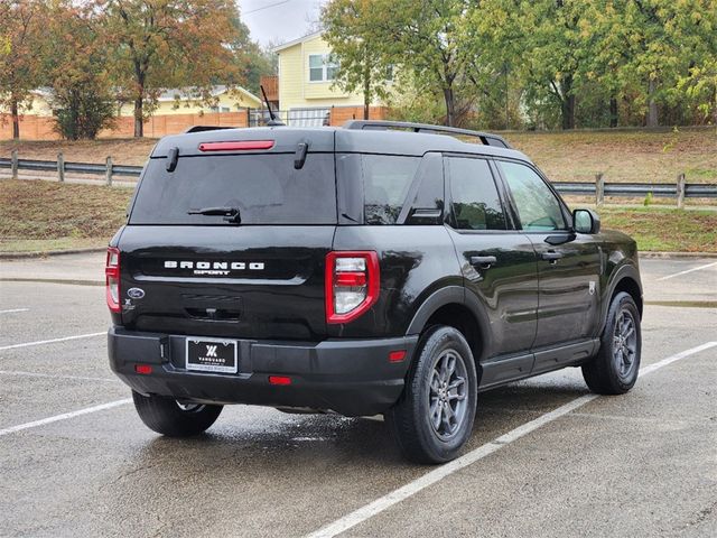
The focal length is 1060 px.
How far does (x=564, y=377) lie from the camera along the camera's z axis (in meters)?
9.19

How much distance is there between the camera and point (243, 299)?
230 inches

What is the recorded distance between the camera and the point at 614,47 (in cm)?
4006

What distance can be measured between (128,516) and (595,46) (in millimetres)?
38483

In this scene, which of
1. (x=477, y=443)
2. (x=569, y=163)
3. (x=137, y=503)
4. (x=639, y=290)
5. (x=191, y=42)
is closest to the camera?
(x=137, y=503)

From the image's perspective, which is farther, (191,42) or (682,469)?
(191,42)

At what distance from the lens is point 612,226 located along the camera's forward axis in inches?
1062

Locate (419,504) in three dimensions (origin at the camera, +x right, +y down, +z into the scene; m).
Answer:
(0.31, 1.19, 5.36)

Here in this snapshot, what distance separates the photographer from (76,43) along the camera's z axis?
5028 cm

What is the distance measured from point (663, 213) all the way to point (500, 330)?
22.5 m

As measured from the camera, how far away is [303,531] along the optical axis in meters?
4.95

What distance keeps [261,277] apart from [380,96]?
151ft

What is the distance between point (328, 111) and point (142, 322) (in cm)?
5646

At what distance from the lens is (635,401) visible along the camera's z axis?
802 cm

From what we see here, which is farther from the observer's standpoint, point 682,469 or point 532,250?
point 532,250

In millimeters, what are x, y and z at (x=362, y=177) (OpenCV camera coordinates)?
(22, -505, 5879)

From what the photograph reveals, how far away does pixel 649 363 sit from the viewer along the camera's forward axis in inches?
381

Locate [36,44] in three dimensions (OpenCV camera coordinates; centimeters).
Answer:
(-1516, -1057, 5000)

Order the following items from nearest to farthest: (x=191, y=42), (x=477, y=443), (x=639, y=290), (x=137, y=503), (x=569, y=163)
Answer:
(x=137, y=503) < (x=477, y=443) < (x=639, y=290) < (x=569, y=163) < (x=191, y=42)

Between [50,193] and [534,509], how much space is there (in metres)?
30.6

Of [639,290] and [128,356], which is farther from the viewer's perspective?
[639,290]

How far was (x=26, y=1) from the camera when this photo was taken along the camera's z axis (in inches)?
1868

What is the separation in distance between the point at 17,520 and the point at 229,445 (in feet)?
5.79
